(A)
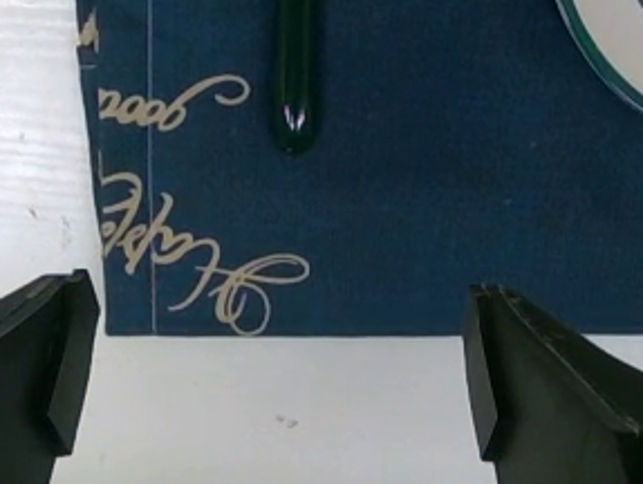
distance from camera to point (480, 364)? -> approx. 14.6 centimetres
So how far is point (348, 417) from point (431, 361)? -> approx. 4.2 centimetres
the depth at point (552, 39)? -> approx. 28.4 centimetres
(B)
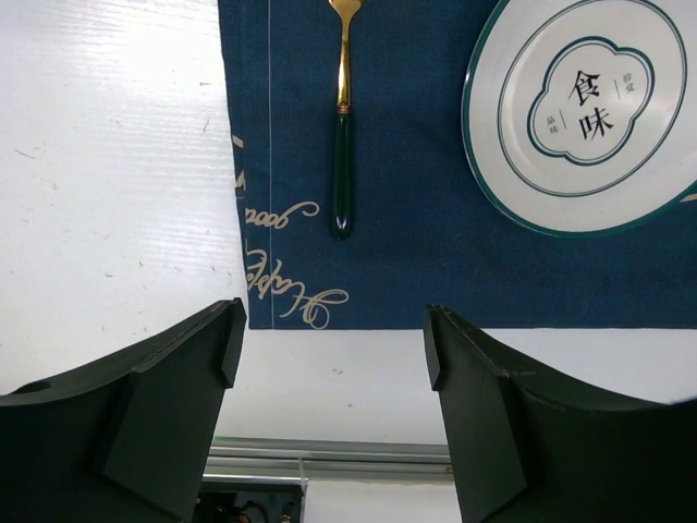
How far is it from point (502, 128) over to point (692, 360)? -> approx. 28.0 centimetres
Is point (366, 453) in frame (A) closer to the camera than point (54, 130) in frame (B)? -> no
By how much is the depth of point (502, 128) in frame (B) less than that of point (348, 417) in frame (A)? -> 9.7 centimetres
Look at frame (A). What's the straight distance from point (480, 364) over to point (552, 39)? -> approx. 17.0 centimetres
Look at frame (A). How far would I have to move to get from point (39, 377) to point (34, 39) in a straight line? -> approx. 17.6 centimetres
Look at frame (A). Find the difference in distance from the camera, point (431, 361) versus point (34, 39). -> approx. 7.2 centimetres
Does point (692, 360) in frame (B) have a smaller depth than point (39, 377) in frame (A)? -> no
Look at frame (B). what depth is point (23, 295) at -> approx. 31.2 centimetres
